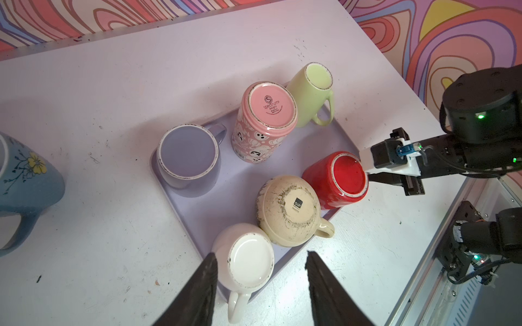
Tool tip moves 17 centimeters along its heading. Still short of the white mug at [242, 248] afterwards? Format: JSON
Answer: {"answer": false}
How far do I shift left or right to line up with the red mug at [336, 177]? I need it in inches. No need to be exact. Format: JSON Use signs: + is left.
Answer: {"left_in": -5}
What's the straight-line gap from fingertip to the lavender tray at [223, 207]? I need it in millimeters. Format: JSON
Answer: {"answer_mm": 225}
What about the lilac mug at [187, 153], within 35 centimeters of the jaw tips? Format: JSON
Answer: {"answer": true}
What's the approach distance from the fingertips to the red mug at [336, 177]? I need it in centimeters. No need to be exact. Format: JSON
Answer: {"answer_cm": 18}
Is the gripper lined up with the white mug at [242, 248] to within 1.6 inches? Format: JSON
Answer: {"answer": false}
